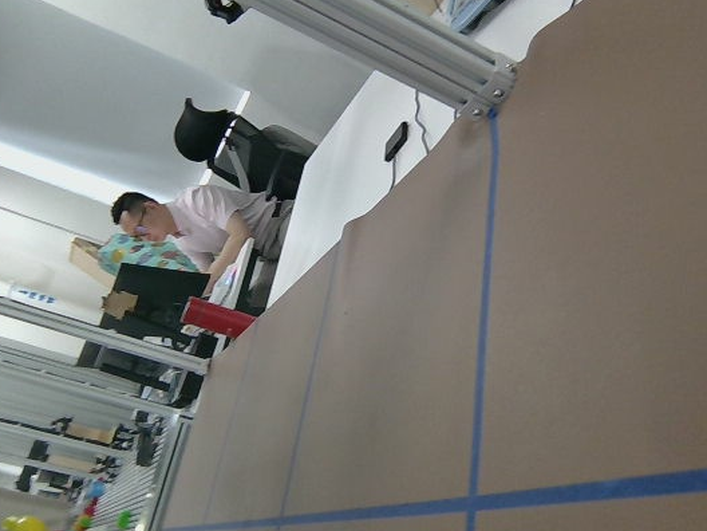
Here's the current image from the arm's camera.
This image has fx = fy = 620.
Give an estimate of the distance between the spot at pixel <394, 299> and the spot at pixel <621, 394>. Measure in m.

Around 0.354 metres

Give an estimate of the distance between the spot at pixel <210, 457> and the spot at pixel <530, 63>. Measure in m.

Around 0.984 metres

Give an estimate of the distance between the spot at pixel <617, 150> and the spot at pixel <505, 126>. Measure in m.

Around 0.174 metres

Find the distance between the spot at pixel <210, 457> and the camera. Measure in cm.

Around 124.0 centimetres

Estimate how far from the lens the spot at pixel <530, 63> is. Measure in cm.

Around 57.9 centimetres

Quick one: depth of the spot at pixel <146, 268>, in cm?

Around 225.7 centimetres

